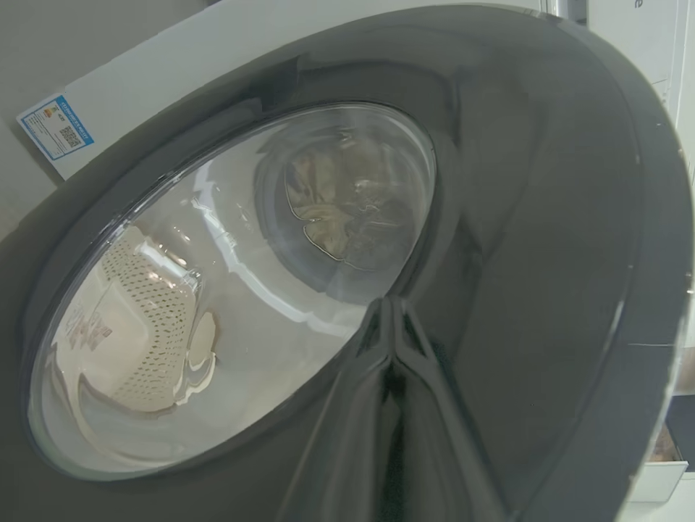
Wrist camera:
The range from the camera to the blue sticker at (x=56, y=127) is 56.4cm.
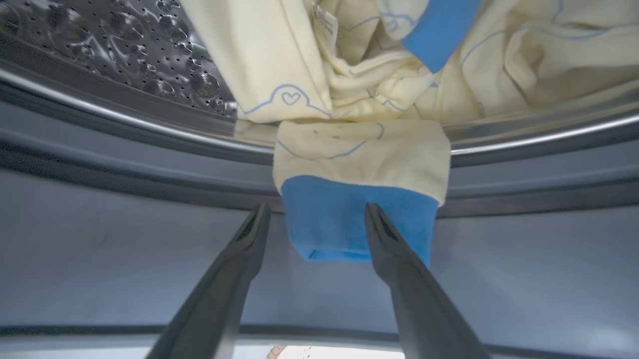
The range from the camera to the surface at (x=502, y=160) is 12.3cm.
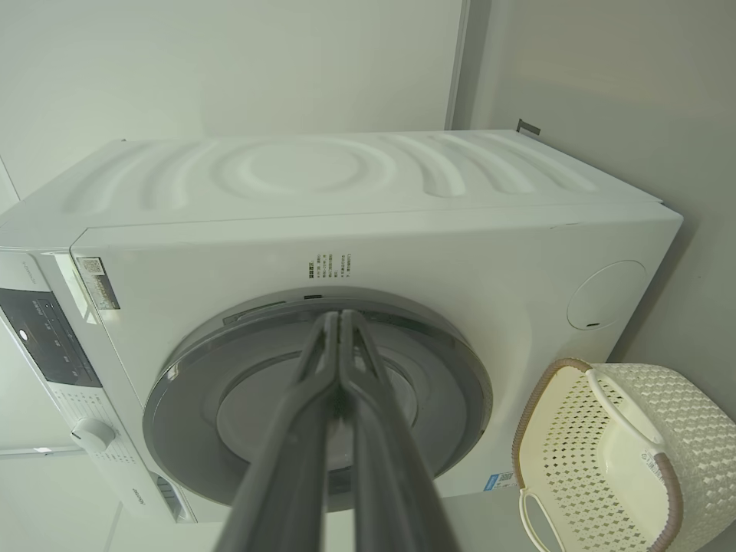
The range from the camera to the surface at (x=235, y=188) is 25.4cm.
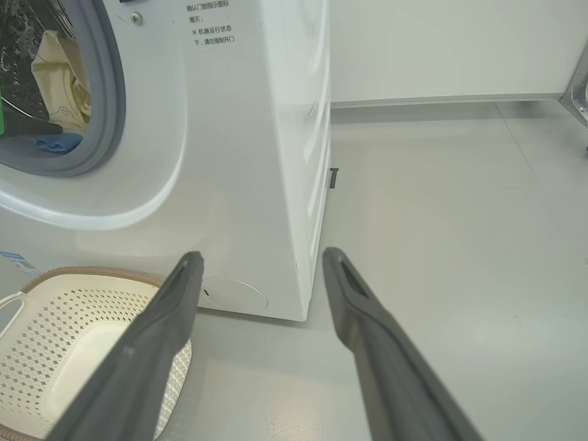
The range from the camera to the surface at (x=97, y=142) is 29.4cm.
